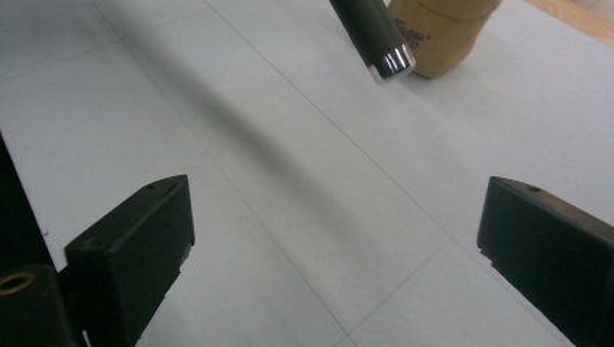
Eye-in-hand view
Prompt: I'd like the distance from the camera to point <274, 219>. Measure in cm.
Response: 20 cm

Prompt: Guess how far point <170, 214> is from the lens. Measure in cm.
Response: 8 cm

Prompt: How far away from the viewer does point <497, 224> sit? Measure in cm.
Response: 8 cm

